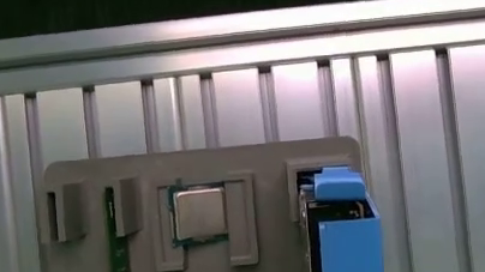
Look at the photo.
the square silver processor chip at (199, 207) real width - 1.2 inches
